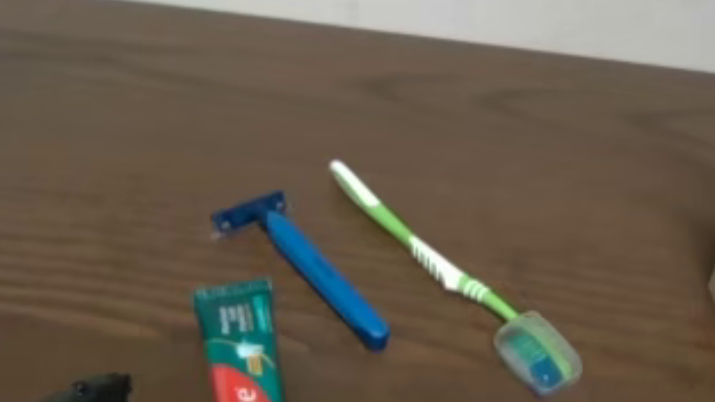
Query: If I'm looking through this camera, how far away is the spot at pixel (649,83)? Measure in centimetres.
Result: roughly 57.0 centimetres
Query: When you look at this picture and think about how far things are from the camera, which would you say is nearer, the spot at pixel (190,339) or the spot at pixel (62,12)?
Result: the spot at pixel (190,339)
Query: depth of the spot at pixel (87,58)
Measure in centimetres.
Result: roughly 53.7 centimetres
Query: Could you tell me how far apart the spot at pixel (624,325) and the spot at pixel (649,83) really are? Measure in centimetres.
Result: roughly 29.0 centimetres
Query: At what distance from the camera does the spot at pixel (624,325) appear? Measure in centimetres.
Result: roughly 35.0 centimetres
Query: how far away is the spot at pixel (391,229) from the camera in this shot
Measure in centimetres.
Result: roughly 38.8 centimetres
Query: How far from the camera would you say the spot at pixel (510,163) is? Measure in centimetres.
Result: roughly 46.1 centimetres
